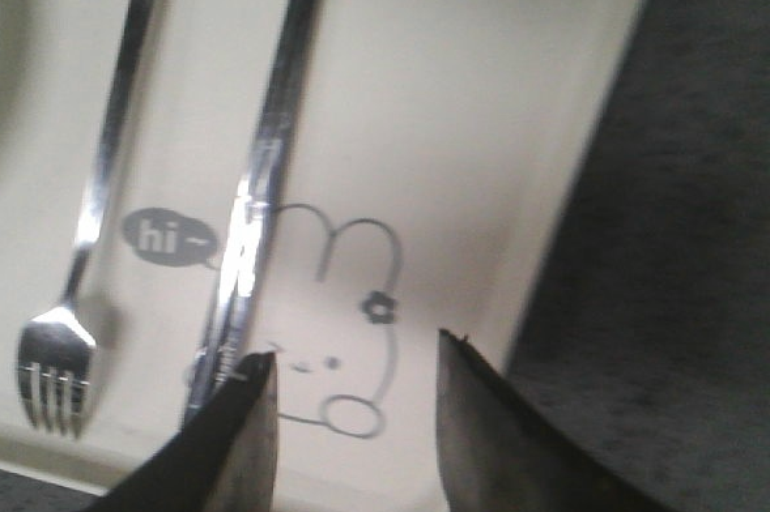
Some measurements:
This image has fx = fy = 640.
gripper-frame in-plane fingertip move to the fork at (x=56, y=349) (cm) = left by 9.3, down by 3.6
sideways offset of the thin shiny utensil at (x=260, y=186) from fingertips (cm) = left by 3.1
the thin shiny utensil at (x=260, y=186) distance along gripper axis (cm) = 9.6
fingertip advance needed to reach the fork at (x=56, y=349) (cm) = 7.5
